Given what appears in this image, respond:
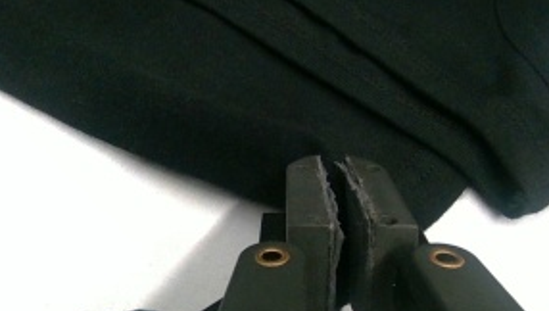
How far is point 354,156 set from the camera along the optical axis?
0.382 ft

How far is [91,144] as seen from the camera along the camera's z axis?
129 mm

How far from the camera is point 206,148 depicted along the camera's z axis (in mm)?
128

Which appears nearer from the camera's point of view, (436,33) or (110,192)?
(110,192)

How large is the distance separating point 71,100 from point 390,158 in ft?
0.336

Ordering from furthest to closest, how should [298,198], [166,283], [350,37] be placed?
[350,37] > [166,283] > [298,198]

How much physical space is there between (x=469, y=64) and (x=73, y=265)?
14.3cm

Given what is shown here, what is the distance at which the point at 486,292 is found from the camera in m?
0.060

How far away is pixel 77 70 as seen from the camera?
139 mm

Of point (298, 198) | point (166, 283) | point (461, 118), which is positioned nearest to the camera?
point (298, 198)

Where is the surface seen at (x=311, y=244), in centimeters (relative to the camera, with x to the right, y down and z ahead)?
(0.7, 1.7, 7.7)

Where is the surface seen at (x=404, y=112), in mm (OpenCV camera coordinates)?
(44, -15, 138)

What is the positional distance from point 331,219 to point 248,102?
69 mm

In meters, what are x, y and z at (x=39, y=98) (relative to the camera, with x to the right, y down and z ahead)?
(-0.073, -0.018, 0.134)

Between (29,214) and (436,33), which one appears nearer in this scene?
(29,214)

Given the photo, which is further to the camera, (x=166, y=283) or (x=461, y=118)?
(x=461, y=118)

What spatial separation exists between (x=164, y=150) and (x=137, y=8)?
0.202ft

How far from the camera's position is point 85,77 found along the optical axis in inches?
5.44

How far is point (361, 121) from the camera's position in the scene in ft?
0.454

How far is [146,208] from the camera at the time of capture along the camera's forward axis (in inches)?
4.73

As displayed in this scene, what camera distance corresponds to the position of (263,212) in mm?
103

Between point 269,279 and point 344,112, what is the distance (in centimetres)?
8.6

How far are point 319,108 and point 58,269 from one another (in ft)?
0.294
